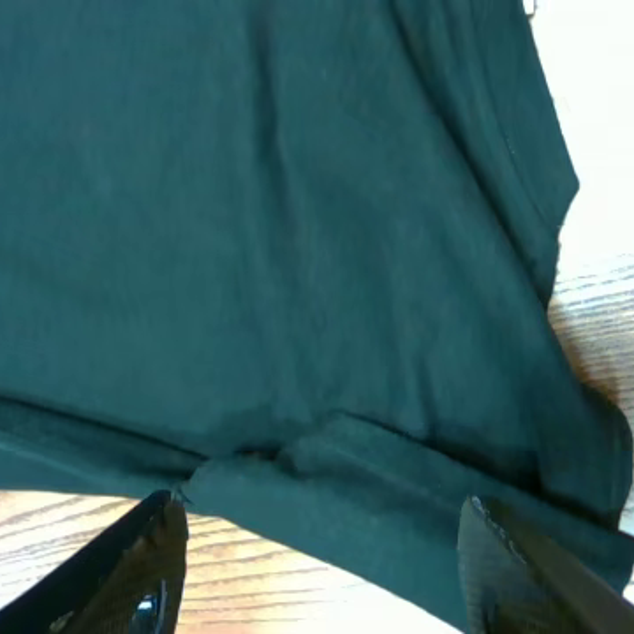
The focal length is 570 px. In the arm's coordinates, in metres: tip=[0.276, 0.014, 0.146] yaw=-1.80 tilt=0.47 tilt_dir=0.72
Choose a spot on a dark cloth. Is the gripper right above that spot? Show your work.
Dark cloth: pixel (182, 217)
Where the gripper would land: (465, 346)
Gap right in the picture ≈ -0.141 m
Gap up in the picture ≈ 0.051 m
Picture right, in the arm's axes = (cos(yaw), sin(yaw)) = (cos(-1.80), sin(-1.80)) = (-0.227, -0.974)
Picture up, in the arm's axes = (-sin(yaw), cos(yaw)) = (0.974, -0.227)
Move = gap right · picture right + gap up · picture up = -0.141 · (-0.227, -0.974) + 0.051 · (0.974, -0.227) = (0.082, 0.126) m
Target = tip + move = (0.276, 0.014) + (0.082, 0.126) = (0.358, 0.140) m
Length of the move = √(0.082² + 0.126²) = 0.150 m
Lined up (within 0.02 m)? 0.150 ≥ 0.02, so no
